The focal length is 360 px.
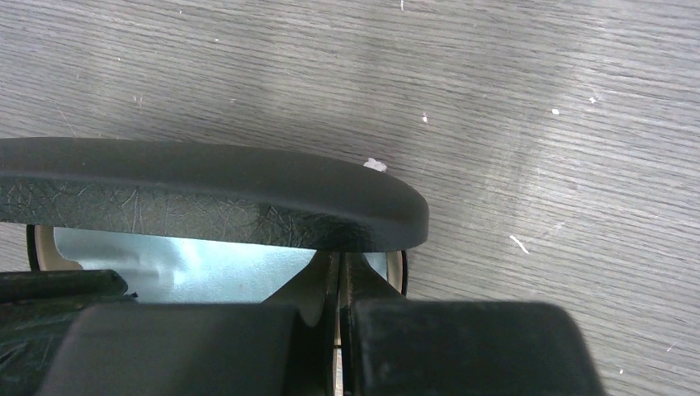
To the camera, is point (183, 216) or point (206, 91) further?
point (206, 91)

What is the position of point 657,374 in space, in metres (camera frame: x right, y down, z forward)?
(0.125, 0.069, 0.142)

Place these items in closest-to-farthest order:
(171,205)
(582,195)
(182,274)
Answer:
1. (171,205)
2. (582,195)
3. (182,274)

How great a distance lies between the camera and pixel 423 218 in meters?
0.094

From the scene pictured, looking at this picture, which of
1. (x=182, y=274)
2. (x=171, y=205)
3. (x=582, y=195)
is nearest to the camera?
(x=171, y=205)

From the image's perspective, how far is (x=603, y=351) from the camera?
0.144m

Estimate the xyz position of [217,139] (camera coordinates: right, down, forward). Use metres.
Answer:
(-0.054, -0.027, 0.151)

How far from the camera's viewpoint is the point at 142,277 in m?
0.162

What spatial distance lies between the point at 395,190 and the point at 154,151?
6.1 centimetres

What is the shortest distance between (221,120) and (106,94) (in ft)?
0.183

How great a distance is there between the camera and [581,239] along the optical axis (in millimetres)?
134

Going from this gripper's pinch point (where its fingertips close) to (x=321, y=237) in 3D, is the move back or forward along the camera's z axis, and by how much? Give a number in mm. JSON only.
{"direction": "back", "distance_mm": 65}

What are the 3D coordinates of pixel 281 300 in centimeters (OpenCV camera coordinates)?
(-1.5, 2.3, 8.3)

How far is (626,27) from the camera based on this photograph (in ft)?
0.371

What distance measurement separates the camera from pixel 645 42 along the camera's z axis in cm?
11.3

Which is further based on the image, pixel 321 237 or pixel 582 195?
pixel 582 195

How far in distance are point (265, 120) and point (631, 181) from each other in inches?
5.42

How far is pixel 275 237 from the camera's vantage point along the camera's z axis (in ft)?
0.273

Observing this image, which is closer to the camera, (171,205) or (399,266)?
(171,205)

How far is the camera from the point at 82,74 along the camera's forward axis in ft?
0.509

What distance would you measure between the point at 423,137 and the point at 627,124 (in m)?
0.068

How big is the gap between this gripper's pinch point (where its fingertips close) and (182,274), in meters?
0.073

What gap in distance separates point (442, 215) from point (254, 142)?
8.2 cm

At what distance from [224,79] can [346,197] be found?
0.295 ft

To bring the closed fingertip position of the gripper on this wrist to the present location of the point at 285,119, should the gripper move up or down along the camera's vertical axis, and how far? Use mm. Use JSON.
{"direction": "up", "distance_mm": 51}

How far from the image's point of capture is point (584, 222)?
0.132 metres

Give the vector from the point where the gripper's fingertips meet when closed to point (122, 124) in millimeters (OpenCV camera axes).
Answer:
(-97, -53, 9)
